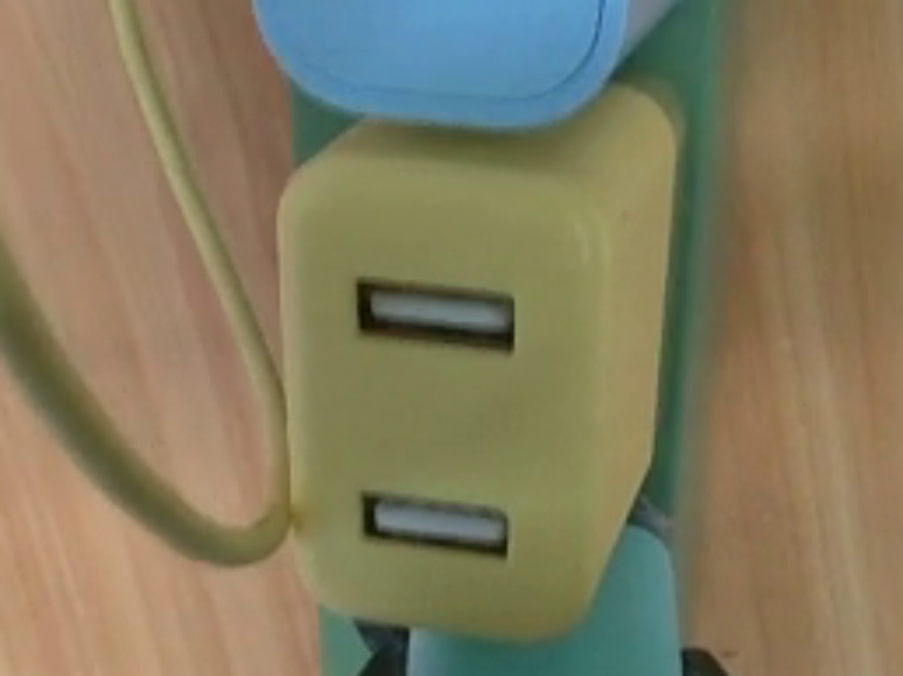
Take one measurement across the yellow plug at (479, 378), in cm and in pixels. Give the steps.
Actual size ≈ 4.0 cm
Opposite edges: (479, 134), (479, 635)
Size in pixels = 635 - 134 = 501 px
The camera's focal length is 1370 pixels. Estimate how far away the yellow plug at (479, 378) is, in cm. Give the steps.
Distance = focal length · actual size / size in pixels = 1370 · 4.0 / 501 = 10.9 cm
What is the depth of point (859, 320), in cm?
17.7
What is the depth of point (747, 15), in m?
0.167
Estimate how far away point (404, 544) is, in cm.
11.1
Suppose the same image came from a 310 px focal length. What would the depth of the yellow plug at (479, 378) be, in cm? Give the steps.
Distance = focal length · actual size / size in pixels = 310 · 4.0 / 501 = 2.5 cm
